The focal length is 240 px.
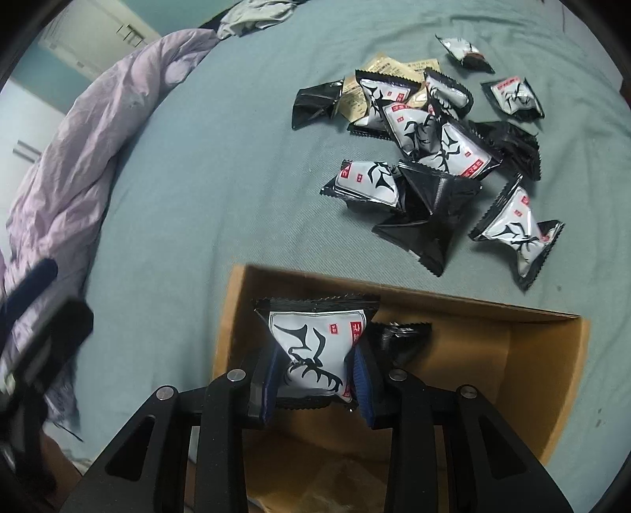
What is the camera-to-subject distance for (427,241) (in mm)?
162

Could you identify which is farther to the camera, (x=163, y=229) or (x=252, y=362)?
(x=163, y=229)

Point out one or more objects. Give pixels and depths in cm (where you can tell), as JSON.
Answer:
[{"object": "white snack packet", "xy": [315, 351], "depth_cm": 9.6}, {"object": "black packet", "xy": [398, 337], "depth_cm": 13.0}, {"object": "open cardboard box", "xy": [544, 394]}]

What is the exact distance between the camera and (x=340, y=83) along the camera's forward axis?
0.221 meters

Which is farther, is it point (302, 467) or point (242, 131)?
point (242, 131)

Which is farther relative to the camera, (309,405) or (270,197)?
(270,197)

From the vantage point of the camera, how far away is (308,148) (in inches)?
9.25

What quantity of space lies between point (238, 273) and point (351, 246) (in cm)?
9.8

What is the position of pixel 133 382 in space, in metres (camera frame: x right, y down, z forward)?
(-0.265, 0.168, 0.251)

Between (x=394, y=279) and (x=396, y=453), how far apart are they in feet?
0.472

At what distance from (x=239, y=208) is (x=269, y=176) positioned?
1.85 inches

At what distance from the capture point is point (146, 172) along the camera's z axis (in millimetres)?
362

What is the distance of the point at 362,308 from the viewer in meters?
0.105

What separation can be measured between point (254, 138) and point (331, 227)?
0.170m

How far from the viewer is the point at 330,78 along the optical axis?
0.845 feet

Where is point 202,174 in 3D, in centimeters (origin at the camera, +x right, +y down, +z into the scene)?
(-15.2, -12.6, 28.6)

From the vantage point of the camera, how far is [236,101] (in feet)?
1.032

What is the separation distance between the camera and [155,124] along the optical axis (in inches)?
16.86
